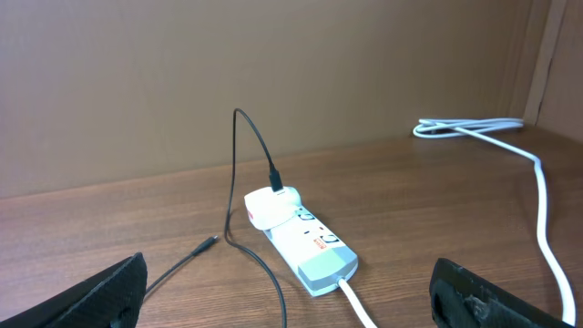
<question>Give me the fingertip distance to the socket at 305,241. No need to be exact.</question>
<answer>255 millimetres</answer>
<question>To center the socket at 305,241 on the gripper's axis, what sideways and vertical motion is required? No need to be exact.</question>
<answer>18 millimetres to the right, 154 millimetres down</answer>
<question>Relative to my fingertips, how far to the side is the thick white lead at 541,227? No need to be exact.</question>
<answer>290 millimetres to the right</answer>
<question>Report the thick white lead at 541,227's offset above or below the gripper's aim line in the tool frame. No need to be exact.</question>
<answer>136 millimetres down</answer>
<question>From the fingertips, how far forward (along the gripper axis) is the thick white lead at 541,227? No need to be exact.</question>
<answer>206 millimetres</answer>
